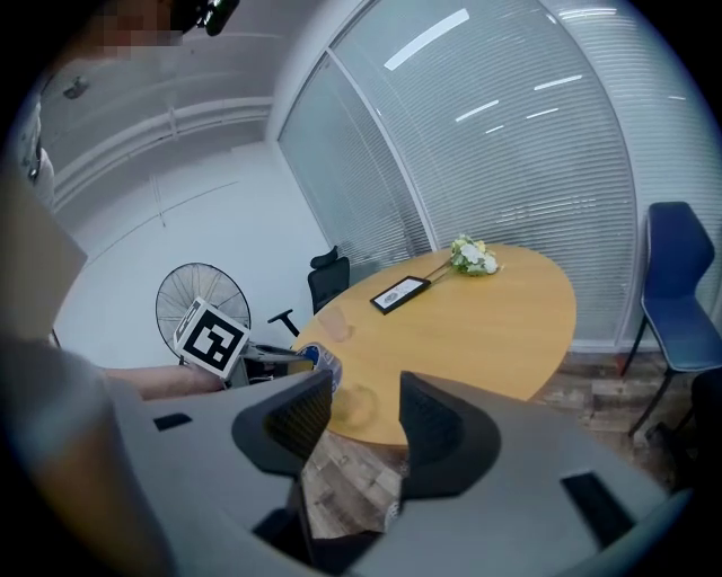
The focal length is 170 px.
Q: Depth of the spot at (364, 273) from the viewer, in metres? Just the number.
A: 1.58
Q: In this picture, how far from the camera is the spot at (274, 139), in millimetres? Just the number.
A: 1351
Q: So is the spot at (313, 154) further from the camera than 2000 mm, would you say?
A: No.
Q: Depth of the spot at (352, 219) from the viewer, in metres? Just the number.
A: 1.33
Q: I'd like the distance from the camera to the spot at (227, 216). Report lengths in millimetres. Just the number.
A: 1288
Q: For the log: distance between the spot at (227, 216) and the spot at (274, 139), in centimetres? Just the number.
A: 98
